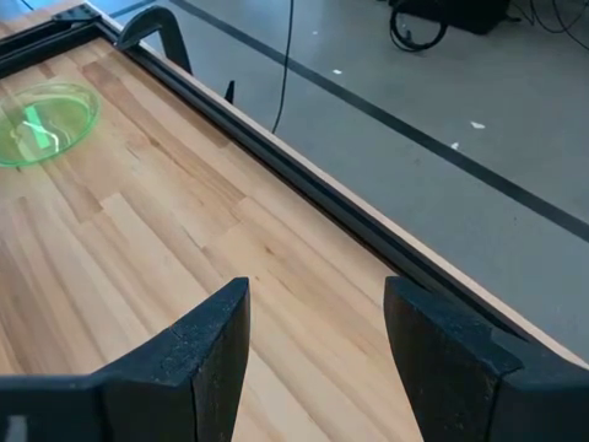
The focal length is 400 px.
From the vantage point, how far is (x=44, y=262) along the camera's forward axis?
0.368m

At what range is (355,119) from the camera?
1.777 metres

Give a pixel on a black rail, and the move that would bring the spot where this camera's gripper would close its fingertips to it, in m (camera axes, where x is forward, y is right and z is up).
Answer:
(293, 172), offset (0.300, -0.009, 0.069)

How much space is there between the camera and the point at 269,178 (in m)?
0.421

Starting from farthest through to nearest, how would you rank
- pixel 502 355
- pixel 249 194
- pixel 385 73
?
1. pixel 385 73
2. pixel 249 194
3. pixel 502 355

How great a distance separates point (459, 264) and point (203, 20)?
6.817 ft

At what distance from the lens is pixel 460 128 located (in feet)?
5.627

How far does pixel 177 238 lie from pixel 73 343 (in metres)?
0.123

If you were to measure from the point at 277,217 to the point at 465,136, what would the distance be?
152.6 centimetres

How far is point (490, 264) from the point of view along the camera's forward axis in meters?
1.314

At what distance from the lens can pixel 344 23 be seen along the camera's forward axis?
2.298 meters

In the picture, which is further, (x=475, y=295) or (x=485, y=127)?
(x=485, y=127)

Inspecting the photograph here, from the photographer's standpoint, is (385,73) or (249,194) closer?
(249,194)

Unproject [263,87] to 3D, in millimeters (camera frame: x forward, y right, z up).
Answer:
(1959, -155, 654)

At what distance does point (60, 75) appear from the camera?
56.2cm

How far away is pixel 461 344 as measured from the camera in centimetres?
7.0

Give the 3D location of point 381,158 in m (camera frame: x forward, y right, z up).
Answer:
(1.620, 0.348, 0.250)

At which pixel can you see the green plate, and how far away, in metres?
(33, 123), 0.497 metres

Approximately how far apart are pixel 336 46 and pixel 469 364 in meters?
2.309
